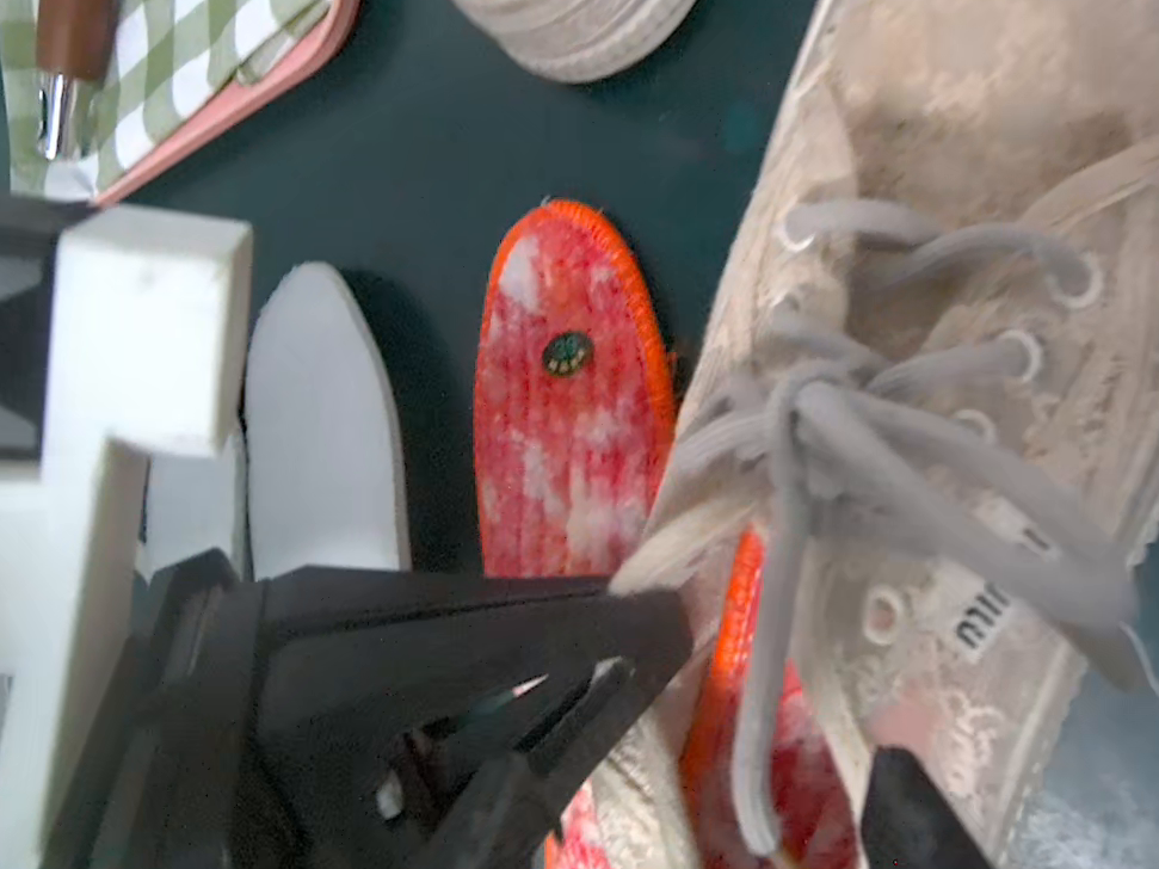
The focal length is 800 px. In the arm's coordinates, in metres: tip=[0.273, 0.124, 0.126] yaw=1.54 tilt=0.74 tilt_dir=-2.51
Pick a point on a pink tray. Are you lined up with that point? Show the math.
Pink tray: pixel (233, 105)
Spot straight below the gripper: (819, 692)
Offset right in the image ≈ -0.258 m
Offset up in the image ≈ 0.163 m
Image right, in the arm's axes = (cos(yaw), sin(yaw)) = (cos(1.54), sin(1.54)) = (0.031, 1.000)
Image up, in the arm's axes = (-sin(yaw), cos(yaw)) = (-1.000, 0.031)
Move = offset right · image right + offset up · image up = -0.258 · (0.031, 1.000) + 0.163 · (-1.000, 0.031) = (-0.171, -0.253) m
New position = tip + move = (0.273, 0.124) + (-0.171, -0.253) = (0.102, -0.129) m
Length of the move = √((-0.171)² + (-0.253)²) = 0.305 m
Lined up (within 0.02 m)? 0.305 ≥ 0.02, so no
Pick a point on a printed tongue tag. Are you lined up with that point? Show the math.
Printed tongue tag: pixel (973, 612)
Spot straight below the gripper: (819, 692)
Offset right in the image ≈ 0.025 m
Offset up in the image ≈ 0.015 m
Image right, in the arm's axes = (cos(yaw), sin(yaw)) = (cos(1.54), sin(1.54)) = (0.031, 1.000)
Image up, in the arm's axes = (-sin(yaw), cos(yaw)) = (-1.000, 0.031)
Move = offset right · image right + offset up · image up = 0.025 · (0.031, 1.000) + 0.015 · (-1.000, 0.031) = (-0.014, 0.025) m
New position = tip + move = (0.273, 0.124) + (-0.014, 0.025) = (0.259, 0.149) m
Length of the move = √((-0.014)² + 0.025²) = 0.029 m
Lined up (within 0.02 m)? 0.029 ≥ 0.02, so no
